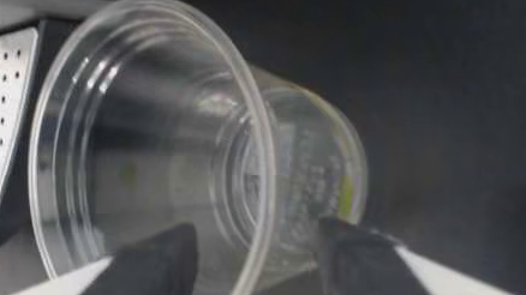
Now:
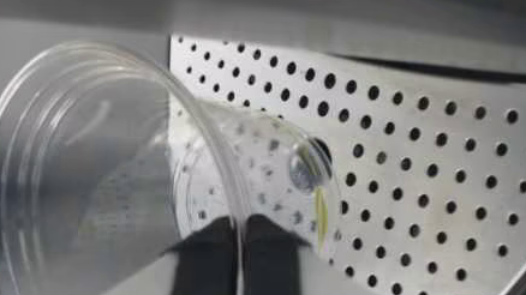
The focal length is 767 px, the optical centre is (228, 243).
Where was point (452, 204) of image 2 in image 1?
out of view
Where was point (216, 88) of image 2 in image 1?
out of view
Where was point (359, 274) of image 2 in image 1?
out of view
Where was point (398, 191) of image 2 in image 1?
out of view
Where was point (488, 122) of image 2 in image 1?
out of view
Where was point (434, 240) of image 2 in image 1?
out of view
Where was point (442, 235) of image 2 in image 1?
out of view
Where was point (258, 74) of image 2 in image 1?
out of view
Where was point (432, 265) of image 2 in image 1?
out of view
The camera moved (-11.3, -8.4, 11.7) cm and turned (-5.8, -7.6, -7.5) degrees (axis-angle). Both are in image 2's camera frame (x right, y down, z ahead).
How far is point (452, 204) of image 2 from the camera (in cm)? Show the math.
Match in image 1: out of view, so can't triangulate
Estimated depth: about 21.0 cm
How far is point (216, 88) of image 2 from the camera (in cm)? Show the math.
Match in image 1: out of view, so can't triangulate
Estimated depth: about 28.2 cm
